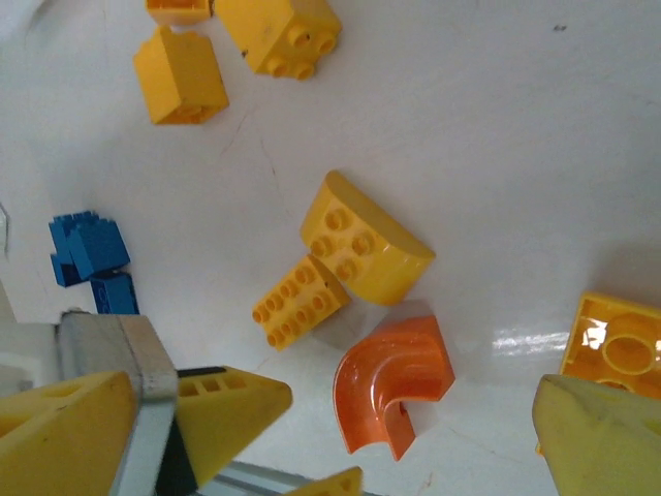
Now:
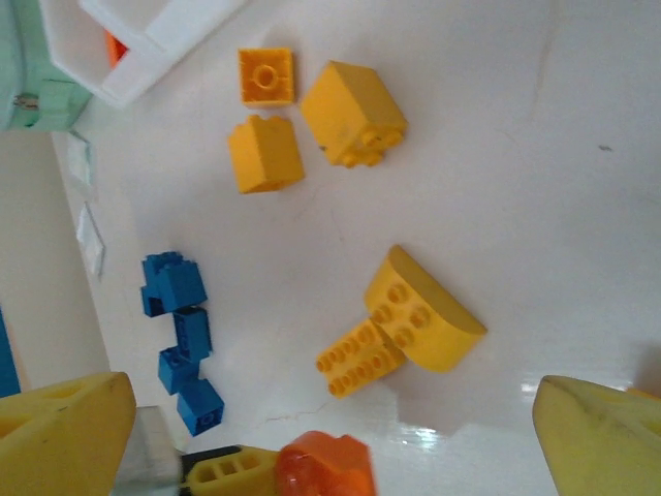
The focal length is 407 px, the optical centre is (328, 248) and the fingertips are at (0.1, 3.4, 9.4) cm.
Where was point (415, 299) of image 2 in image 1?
[357, 223]
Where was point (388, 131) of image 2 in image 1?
[319, 29]
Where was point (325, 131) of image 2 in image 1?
[246, 31]
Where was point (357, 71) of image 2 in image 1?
out of view
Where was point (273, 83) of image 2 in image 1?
out of view
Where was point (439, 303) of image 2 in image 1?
[383, 226]
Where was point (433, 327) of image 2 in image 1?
[377, 253]
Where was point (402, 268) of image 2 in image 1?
[340, 191]
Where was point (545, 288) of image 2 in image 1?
[497, 200]
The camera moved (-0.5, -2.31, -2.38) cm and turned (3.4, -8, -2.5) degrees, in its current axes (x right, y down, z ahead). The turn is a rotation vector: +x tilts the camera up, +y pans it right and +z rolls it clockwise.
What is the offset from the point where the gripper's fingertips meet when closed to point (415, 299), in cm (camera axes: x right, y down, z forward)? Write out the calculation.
Same point in image 1: (357, 223)
Lens distortion: small
With the camera's turn undone = (357, 223) rotated by (-3.4, 8, 2.5) degrees = (416, 250)
Shift in y = 250 − 299 = -49 px
Pixels from centre = 250 − 248 = 2 px
Depth = (focal length × move down − pixels from centre × move ahead) / shift = (407 × (-2.31) − 2 × (-2.38)) / (-49) = (-940.17 − (-4.76)) / (-49) = -935.41 / (-49) = 19.1 cm
Right of the camera = (x − centre x) × depth / focal length = (415 − 328) × 19.1 / 407 = 4.1 cm
Down from the camera = (y − centre y) × depth / focal length = (299 − 248) × 19.1 / 407 = 2.4 cm
From the fingertips = (right, down, depth) − fingertips = (4.1, 2.4, 19.1) − (0.1, 3.4, 9.4) = (4.0, -1.0, 9.7) cm
Between the fingers? no
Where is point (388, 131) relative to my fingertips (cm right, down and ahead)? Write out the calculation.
Same point in image 1: (319, 29)
Lens distortion: small
With the camera's turn undone = (319, 29) rotated by (-3.4, 8, 2.5) degrees = (384, 59)
Shift in y = 59 − 131 = -72 px
Pixels from centre = 59 − 248 = -189 px
Depth = (focal length × move down − pixels from centre × move ahead) / shift = (407 × (-2.31) − (-189) × (-2.38)) / (-72) = (-940.17 − 449.82) / (-72) = -1389.99 / (-72) = 19.3 cm
Right of the camera = (x − centre x) × depth / focal length = (388 − 328) × 19.3 / 407 = 2.8 cm
Down from the camera = (y − centre y) × depth / focal length = (131 − 248) × 19.3 / 407 = -5.5 cm
From the fingertips = (right, down, depth) − fingertips = (2.8, -5.5, 19.3) − (0.1, 3.4, 9.4) = (2.7, -8.9, 9.9) cm
Between the fingers? no
